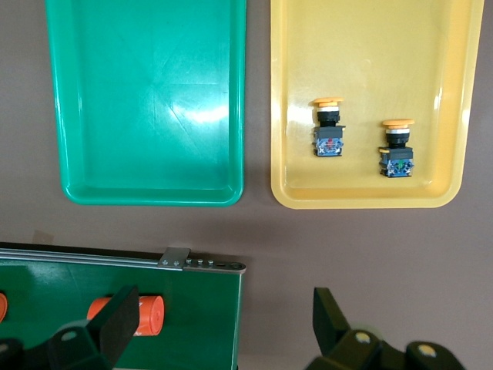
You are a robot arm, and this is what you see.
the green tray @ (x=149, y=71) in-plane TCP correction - Left by 12.2 cm, then up by 18.8 cm.
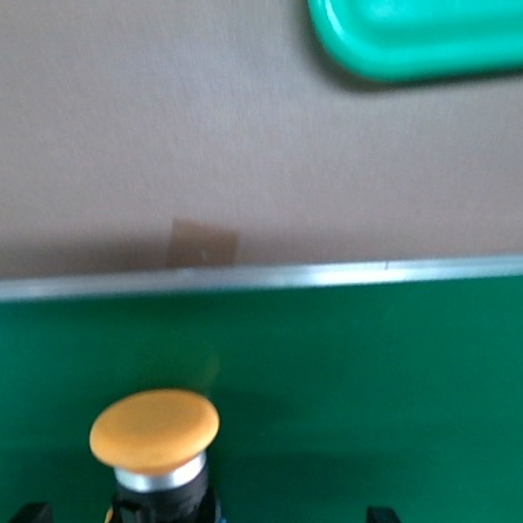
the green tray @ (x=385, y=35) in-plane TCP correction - Right by 6.3 cm, then up by 16.4 cm.
